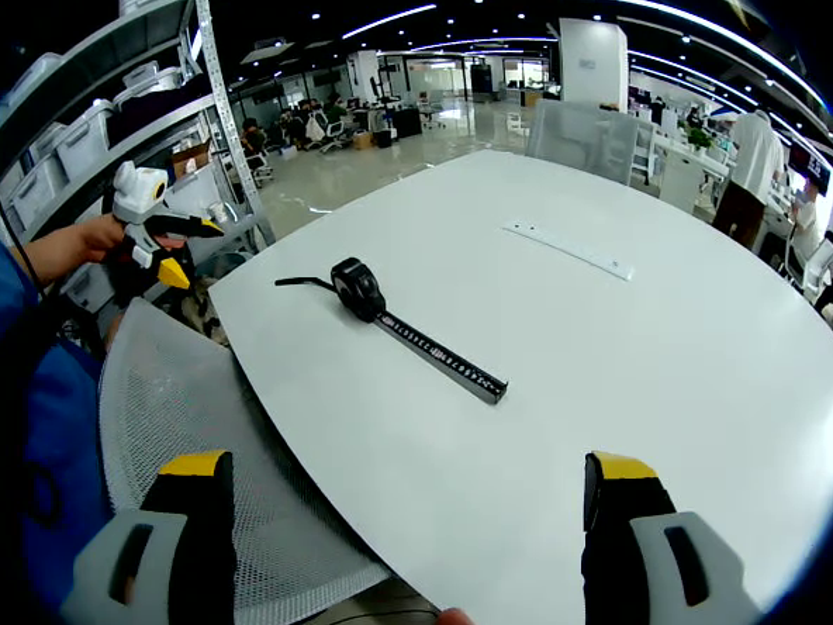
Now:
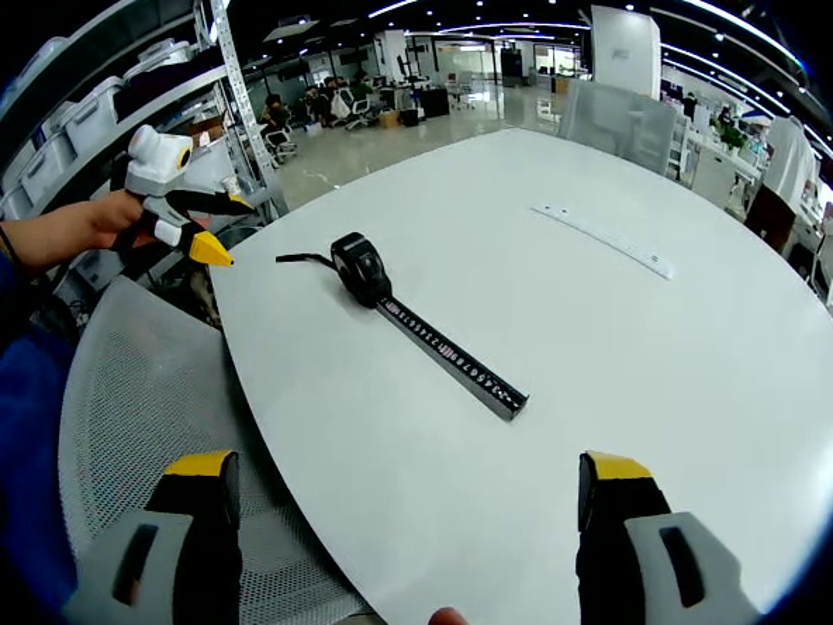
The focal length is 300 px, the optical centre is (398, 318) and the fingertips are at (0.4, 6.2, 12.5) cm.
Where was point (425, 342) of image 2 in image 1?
[419, 348]
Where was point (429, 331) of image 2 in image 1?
[421, 338]
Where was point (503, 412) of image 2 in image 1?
[489, 399]
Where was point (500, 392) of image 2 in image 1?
[484, 381]
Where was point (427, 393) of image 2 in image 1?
[424, 389]
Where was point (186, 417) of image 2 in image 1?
[208, 423]
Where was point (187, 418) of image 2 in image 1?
[210, 425]
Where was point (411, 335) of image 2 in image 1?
[406, 343]
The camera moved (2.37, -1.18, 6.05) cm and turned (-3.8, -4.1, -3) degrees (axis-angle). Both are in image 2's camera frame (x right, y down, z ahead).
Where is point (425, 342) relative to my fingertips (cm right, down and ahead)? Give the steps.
Same point in image 1: (419, 348)
Lens distortion: too large to triangulate
Depth ≈ 33.3 cm
Right of the camera = (x − centre x) × depth ÷ focal length = (425 − 398) × 33.3 ÷ 300 = 3.0 cm
Down from the camera = (y − centre y) × depth ÷ focal length = (342 − 318) × 33.3 ÷ 300 = 2.7 cm
From the fingertips = (right, down, depth) − fingertips = (3.0, 2.7, 33.3) − (0.4, 6.2, 12.5) = (2.6, -3.5, 20.8) cm
Between the fingers? no
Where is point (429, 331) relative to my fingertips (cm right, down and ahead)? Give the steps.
Same point in image 1: (421, 338)
Lens distortion: small
Corrected for the turn = (421, 338) rotated by (3.8, 4.1, 3) degrees = (442, 320)
Parallax in x = 442 − 429 = 13 px
Pixels from centre = 442 − 398 = 44 px
Depth = (focal length × move right − pixels from centre × move ahead) ÷ parallax = (300 × 2.37 − 44 × 6.05) ÷ 13 = (711 − 266.2) ÷ 13 = 444.8 ÷ 13 = 34.2 cm
Right of the camera = (x − centre x) × depth ÷ focal length = (429 − 398) × 34.2 ÷ 300 = 3.5 cm
Down from the camera = (y − centre y) × depth ÷ focal length = (331 − 318) × 34.2 ÷ 300 = 1.5 cm
From the fingertips = (right, down, depth) − fingertips = (3.5, 1.5, 34.2) − (0.4, 6.2, 12.5) = (3.1, -4.7, 21.7) cm
Between the fingers? no
